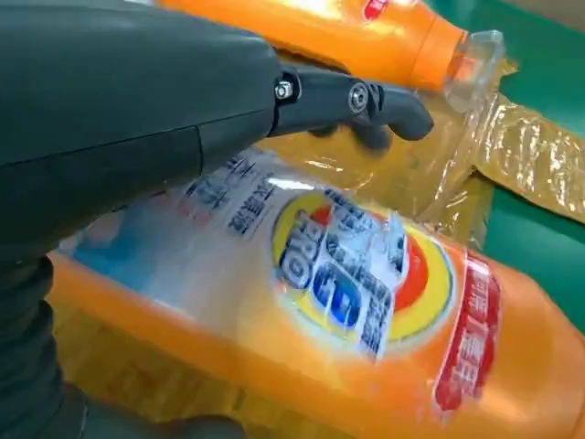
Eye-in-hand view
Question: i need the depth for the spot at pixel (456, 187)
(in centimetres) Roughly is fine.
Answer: The spot at pixel (456, 187) sits about 26 centimetres away.

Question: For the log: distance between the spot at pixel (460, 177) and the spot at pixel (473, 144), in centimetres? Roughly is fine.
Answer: approx 4 centimetres

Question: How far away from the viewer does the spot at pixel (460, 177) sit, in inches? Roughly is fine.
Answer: I'd say 10 inches.

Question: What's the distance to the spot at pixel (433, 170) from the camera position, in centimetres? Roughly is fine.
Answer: About 26 centimetres.

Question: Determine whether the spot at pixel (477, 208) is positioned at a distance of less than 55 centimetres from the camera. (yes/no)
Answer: yes

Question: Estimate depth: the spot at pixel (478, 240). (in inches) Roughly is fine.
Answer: It's about 9 inches away.

